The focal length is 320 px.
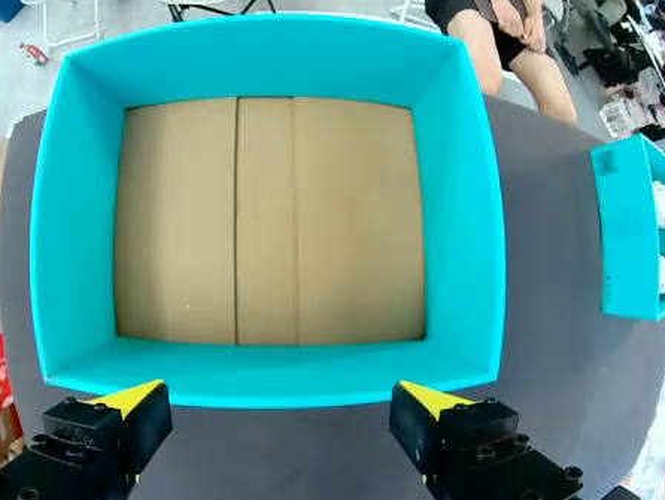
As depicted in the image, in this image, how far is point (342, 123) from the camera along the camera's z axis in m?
0.345

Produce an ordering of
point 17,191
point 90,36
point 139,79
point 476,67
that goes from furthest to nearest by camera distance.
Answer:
point 90,36
point 476,67
point 17,191
point 139,79

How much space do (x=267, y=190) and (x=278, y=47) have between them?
0.151 metres

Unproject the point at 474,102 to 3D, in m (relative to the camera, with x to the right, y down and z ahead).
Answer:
(0.126, -0.126, 0.231)

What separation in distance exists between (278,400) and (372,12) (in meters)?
1.682

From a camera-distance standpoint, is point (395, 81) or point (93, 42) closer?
point (395, 81)

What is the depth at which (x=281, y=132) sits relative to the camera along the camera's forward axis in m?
0.332

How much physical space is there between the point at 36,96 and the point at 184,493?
184.7 cm

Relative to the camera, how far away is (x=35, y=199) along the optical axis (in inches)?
6.39

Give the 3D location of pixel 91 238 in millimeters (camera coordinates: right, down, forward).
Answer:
(-238, -15, 249)

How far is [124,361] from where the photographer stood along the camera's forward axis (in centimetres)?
22.4

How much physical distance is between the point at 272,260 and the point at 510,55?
1.051 m

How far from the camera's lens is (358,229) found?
342 millimetres

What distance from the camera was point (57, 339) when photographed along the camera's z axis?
0.582 ft

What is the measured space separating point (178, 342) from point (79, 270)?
5.23 inches

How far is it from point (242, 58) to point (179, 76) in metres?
0.073

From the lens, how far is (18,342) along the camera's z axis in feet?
0.856

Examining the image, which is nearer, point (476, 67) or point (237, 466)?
point (237, 466)

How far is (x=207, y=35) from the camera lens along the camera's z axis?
209 mm

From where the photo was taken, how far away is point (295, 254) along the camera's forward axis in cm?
32.8

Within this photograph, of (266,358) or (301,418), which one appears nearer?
(266,358)

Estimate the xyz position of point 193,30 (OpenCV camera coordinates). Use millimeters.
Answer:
(-107, -188, 199)

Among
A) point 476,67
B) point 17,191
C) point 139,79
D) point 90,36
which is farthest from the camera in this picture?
point 90,36
